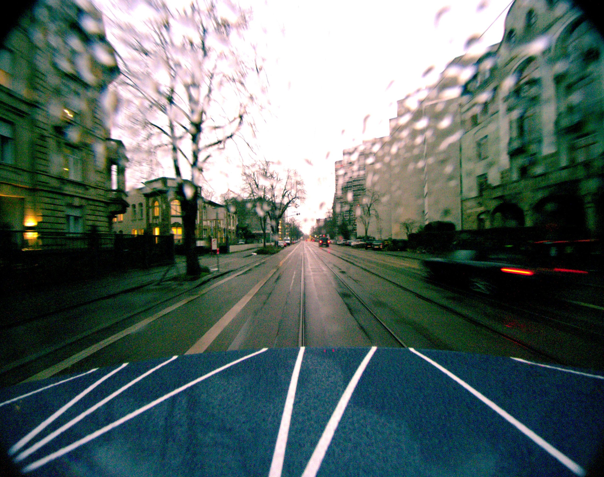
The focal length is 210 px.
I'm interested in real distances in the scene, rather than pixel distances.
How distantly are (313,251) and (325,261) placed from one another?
39.8 ft

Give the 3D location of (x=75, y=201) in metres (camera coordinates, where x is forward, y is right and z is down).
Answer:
(13.72, -14.76, -2.57)

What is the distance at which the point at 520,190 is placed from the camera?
14.6 meters

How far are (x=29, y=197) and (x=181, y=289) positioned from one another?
38.8 feet

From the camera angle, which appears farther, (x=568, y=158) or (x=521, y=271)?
(x=568, y=158)

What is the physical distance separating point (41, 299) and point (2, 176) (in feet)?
31.8

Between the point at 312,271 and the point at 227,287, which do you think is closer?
the point at 227,287

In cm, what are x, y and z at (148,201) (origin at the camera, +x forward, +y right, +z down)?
(2785, -2030, -518)

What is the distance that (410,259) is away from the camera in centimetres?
1683

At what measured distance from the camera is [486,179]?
20.0m

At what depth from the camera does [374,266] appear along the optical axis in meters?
12.1

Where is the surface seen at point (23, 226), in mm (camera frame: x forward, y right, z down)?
(11462, -15097, -792)

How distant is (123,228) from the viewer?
31.5 m

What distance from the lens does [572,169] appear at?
1325 centimetres

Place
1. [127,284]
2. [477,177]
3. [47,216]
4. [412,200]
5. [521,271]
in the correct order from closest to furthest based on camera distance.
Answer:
[521,271]
[127,284]
[47,216]
[477,177]
[412,200]

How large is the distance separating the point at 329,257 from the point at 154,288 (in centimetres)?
1349

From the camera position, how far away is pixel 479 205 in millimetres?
20591

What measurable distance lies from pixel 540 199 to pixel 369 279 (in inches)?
547

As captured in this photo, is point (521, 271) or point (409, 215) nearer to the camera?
point (521, 271)

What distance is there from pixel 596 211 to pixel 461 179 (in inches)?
515

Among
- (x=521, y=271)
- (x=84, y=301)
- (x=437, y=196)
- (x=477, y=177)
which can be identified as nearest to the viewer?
(x=521, y=271)

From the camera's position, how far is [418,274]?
30.9 ft

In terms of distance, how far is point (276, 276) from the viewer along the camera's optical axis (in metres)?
9.85
